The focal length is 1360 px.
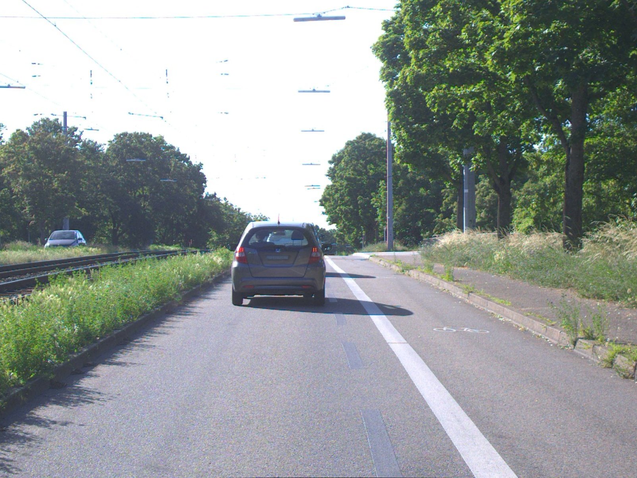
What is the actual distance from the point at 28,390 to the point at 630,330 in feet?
28.9

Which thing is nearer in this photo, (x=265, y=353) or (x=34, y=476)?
(x=34, y=476)

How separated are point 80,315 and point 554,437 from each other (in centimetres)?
683

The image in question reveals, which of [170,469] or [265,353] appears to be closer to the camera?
[170,469]

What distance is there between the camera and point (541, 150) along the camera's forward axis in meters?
42.7

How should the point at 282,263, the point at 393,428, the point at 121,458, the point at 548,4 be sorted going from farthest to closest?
the point at 282,263
the point at 548,4
the point at 393,428
the point at 121,458

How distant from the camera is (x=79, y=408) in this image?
35.2ft

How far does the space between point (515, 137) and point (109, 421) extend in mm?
33765

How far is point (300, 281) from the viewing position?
2318 centimetres

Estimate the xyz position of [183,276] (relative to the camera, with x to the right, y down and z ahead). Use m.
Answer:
(-2.53, 0.69, 25.64)

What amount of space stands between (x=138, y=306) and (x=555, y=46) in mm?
8487

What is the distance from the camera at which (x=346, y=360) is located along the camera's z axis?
14.5 m

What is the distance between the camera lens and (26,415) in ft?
34.3

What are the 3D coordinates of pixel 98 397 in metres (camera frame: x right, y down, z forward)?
(-1.84, 1.32, 11.44)

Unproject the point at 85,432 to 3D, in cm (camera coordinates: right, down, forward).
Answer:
(-163, 135, 960)

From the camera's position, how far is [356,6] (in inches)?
1660

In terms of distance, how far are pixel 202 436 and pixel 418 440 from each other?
150 cm

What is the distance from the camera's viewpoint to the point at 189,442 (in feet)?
30.0

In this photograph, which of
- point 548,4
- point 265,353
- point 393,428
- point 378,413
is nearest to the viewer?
point 393,428

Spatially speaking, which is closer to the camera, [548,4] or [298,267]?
[548,4]

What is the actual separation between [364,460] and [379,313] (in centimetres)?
1320

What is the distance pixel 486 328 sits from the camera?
19.3m

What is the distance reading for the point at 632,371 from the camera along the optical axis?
13.6m
